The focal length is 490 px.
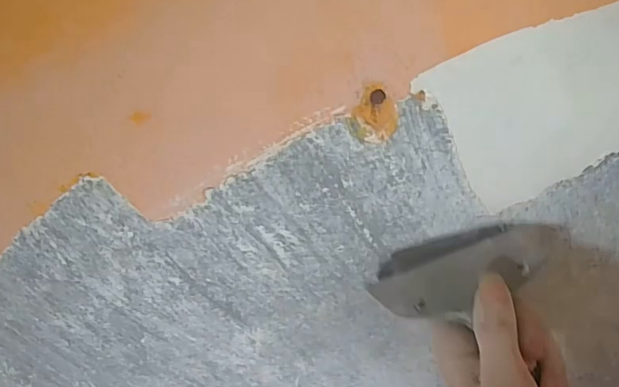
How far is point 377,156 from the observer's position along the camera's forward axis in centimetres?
24.8

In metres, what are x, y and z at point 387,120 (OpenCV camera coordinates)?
(0.036, -0.035, 0.237)

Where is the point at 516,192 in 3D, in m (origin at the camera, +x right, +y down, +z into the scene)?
(0.116, -0.002, 0.261)

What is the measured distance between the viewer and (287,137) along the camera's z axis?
0.797 feet

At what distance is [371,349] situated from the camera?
34.7 centimetres

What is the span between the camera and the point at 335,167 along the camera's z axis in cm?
25.2

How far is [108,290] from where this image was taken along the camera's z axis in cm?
29.8

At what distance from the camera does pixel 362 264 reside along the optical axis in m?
0.293

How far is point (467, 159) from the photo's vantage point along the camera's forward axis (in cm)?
24.8

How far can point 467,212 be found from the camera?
0.270 metres

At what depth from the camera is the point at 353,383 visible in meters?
0.371

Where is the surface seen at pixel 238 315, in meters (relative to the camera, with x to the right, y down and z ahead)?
(-0.049, 0.077, 0.316)
